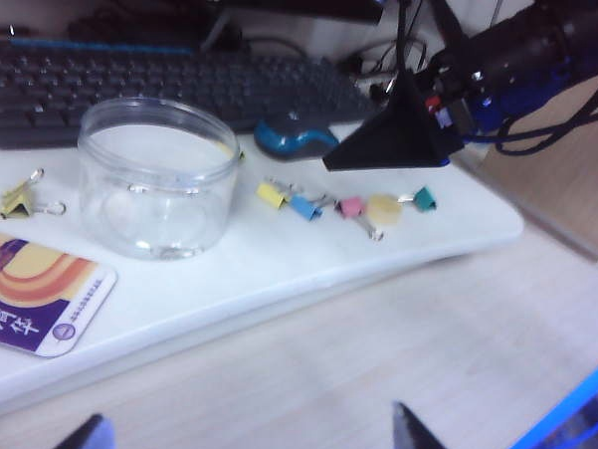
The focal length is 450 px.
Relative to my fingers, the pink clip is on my right.
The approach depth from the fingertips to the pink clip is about 297mm.
